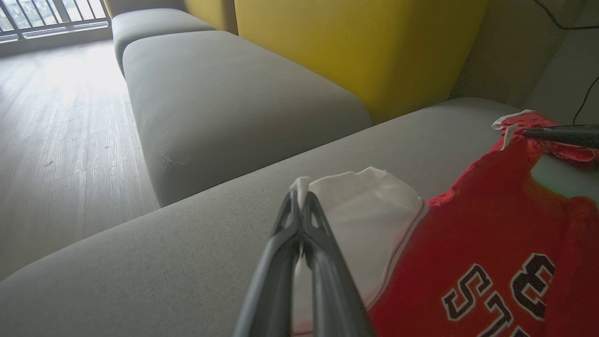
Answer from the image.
**Question:** Tell me how far into the scene the spot at (x=458, y=267) sits, measured from the camera. Use inches. Return JSON.
**Answer:** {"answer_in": 8.5}

**Question:** Range to the spot at (x=191, y=89)? Use inches. Return JSON.
**Answer:** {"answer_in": 22.8}

**Question:** I need the actual distance from the spot at (x=112, y=305) to the spot at (x=250, y=223), not the on-screen one. Use inches. Return JSON.
**Answer:** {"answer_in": 5.8}

**Question:** what depth is the spot at (x=465, y=261) at
Use inches. Return JSON.
**Answer:** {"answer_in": 8.7}

**Question:** From the camera, how far is the spot at (x=112, y=305)? Use inches. Return JSON.
**Answer:** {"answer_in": 8.0}

**Question:** Guess how far the spot at (x=247, y=274) is from the lens. Use inches. Return JSON.
**Answer:** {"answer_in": 8.7}

**Question:** How far is the spot at (x=68, y=323) away from the spot at (x=458, y=267)? Use inches. Return JSON.
**Answer:** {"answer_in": 14.6}

**Question:** Tell me the distance between the camera and the spot at (x=250, y=223). Use inches. Return JSON.
**Answer:** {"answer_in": 10.5}

